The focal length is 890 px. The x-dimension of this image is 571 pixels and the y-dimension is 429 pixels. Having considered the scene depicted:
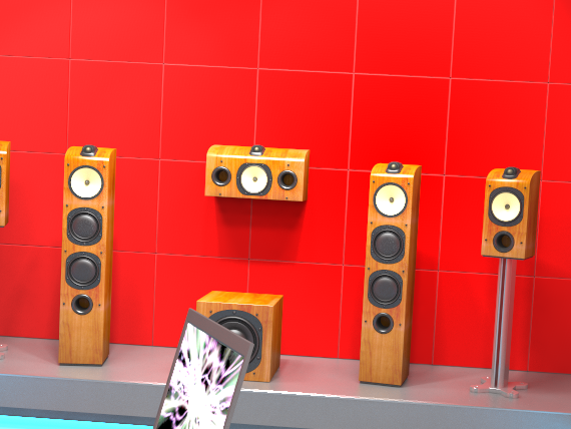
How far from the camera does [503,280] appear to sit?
4091 millimetres

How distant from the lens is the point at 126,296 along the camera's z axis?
4.82 m

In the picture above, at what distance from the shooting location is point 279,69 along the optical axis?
466 cm

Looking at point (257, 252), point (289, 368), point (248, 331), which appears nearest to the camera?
point (248, 331)

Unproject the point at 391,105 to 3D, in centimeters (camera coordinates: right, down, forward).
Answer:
(55, -56, 459)

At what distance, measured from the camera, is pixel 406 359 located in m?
4.21

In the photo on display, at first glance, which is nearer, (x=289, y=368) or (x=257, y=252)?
(x=289, y=368)

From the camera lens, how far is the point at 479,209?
14.9 feet

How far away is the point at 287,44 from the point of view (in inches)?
183

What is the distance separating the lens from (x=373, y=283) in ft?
13.6

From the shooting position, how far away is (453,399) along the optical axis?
3937mm

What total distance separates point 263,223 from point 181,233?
17.4 inches

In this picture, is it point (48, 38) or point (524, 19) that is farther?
point (48, 38)

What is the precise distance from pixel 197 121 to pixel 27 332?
1.47 m

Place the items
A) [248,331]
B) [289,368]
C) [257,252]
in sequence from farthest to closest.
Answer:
[257,252], [289,368], [248,331]

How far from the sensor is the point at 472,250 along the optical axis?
180 inches

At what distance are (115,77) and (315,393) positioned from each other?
200cm

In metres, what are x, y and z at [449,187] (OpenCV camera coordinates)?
(0.85, -0.14, 4.57)

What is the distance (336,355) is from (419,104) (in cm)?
138

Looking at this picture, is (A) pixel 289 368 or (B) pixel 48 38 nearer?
(A) pixel 289 368

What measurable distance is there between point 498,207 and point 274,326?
3.86ft

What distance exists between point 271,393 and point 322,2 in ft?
6.61

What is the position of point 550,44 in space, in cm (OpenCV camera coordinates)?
(135, -87, 447)
